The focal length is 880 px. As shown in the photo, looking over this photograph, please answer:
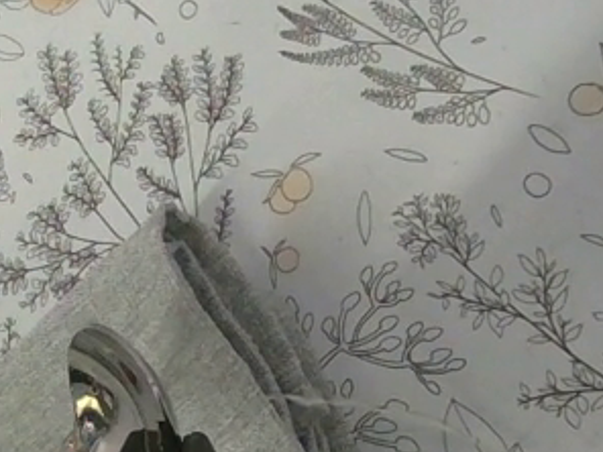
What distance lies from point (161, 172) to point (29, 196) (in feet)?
0.16

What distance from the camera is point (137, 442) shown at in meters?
0.13

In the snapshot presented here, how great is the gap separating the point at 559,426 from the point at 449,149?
0.07 m

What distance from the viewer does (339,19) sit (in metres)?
0.25

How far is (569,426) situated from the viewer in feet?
0.65

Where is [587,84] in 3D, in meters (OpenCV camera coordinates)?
(0.066, -0.032, 0.220)

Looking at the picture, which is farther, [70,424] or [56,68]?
[56,68]

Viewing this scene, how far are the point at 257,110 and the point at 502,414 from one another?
10.5cm

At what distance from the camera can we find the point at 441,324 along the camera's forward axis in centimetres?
21.5

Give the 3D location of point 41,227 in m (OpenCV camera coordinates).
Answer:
(-0.081, 0.000, 0.267)

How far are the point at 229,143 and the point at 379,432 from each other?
3.59 inches

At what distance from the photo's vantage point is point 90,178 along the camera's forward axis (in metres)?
0.27

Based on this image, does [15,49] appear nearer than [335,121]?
No

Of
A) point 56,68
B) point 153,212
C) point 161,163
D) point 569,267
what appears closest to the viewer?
point 569,267

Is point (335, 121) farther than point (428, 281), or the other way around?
point (335, 121)

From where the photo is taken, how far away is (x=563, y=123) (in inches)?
8.62

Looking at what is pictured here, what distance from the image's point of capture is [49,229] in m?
0.27

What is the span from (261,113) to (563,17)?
7.9 cm

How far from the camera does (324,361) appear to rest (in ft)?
0.73

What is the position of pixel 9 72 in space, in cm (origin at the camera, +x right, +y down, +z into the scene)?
(-9.8, -5.1, 28.9)

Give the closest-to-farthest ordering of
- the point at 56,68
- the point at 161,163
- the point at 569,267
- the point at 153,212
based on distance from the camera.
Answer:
the point at 569,267 → the point at 153,212 → the point at 161,163 → the point at 56,68

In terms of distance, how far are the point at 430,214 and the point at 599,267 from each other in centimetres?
4.1

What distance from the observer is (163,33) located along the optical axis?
0.884 feet
